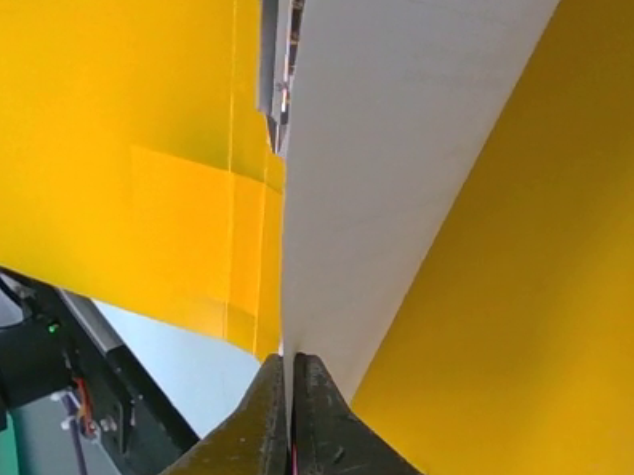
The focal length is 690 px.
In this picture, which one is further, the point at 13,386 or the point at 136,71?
the point at 13,386

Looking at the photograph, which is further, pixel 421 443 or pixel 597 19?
pixel 421 443

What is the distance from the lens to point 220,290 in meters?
0.336

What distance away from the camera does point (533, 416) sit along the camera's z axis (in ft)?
0.684

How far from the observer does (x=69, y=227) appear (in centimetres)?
36.4

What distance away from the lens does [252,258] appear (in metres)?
0.317

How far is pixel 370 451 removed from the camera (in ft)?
0.292

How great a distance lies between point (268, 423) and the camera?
100 mm

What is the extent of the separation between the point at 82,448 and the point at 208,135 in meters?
0.435

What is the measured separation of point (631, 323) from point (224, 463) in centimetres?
13.0

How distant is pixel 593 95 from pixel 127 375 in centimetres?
40.5

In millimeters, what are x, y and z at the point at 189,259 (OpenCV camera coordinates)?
(-63, 11, 339)

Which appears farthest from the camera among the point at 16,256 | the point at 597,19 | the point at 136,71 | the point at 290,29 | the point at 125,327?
the point at 125,327

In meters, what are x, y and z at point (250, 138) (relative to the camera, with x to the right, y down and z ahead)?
(-0.028, -0.041, 0.289)

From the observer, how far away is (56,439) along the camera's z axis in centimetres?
69.7

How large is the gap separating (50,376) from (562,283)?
452mm

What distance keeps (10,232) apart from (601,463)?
32.2 cm

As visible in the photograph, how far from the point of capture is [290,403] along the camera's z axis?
11.2 centimetres

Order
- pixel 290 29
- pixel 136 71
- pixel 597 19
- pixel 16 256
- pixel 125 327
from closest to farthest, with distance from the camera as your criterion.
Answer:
pixel 597 19, pixel 290 29, pixel 136 71, pixel 16 256, pixel 125 327

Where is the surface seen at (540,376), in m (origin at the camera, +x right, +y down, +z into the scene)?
(0.066, 0.041, 0.203)

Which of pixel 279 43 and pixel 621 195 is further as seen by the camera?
pixel 279 43

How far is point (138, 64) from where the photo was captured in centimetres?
31.1
